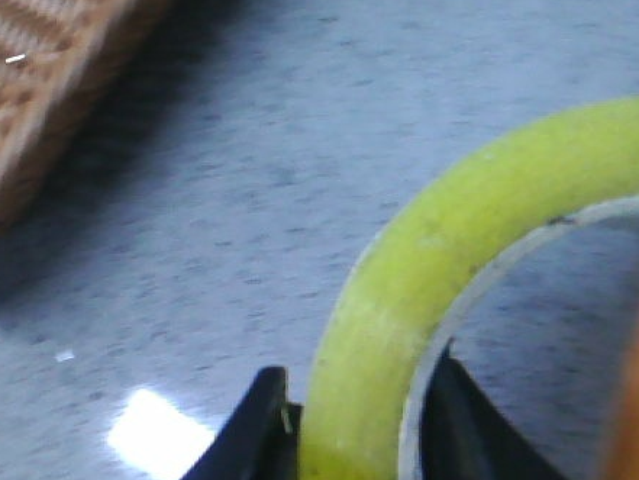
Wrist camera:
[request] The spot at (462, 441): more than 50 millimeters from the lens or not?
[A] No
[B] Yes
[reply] B
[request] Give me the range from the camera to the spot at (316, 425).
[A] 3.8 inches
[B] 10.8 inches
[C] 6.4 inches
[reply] A
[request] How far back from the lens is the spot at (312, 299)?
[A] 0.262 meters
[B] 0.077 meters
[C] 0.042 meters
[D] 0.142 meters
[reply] A
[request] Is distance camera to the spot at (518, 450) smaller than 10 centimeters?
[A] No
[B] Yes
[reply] B
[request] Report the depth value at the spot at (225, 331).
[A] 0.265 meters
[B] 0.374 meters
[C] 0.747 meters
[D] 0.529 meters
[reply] A
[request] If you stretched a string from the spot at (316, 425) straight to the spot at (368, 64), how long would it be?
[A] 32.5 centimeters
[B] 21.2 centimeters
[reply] B
